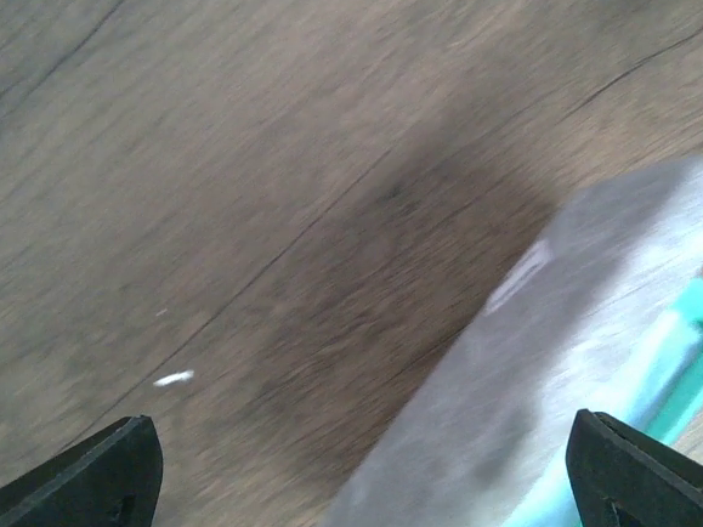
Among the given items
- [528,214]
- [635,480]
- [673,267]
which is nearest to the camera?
[635,480]

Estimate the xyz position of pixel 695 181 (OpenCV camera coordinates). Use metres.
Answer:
(0.080, -0.019, 0.108)

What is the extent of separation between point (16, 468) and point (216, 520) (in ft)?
0.308

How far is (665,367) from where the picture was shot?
17.6cm

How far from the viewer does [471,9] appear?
0.200 metres

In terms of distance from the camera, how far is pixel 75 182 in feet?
0.708

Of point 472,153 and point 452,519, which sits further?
point 472,153

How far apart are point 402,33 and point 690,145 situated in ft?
0.413

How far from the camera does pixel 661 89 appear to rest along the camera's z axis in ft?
0.619

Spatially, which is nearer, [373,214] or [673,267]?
[673,267]

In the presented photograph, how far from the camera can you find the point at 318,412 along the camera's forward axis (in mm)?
197

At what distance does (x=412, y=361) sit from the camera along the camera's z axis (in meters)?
0.193

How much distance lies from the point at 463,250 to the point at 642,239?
0.088m

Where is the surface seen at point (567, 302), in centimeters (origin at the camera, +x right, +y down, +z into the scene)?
(5.4, 1.0, 11.7)

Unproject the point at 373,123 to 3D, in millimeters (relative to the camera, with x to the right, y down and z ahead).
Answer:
(9, -59, 202)

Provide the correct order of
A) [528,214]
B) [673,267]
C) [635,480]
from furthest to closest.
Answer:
[528,214] → [673,267] → [635,480]

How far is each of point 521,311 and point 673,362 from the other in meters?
0.086

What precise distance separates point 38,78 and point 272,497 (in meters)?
0.215

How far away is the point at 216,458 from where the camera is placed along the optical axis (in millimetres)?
200

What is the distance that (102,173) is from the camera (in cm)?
21.4

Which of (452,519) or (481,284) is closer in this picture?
(452,519)

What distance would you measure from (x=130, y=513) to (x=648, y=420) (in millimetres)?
177

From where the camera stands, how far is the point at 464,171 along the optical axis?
7.71 inches
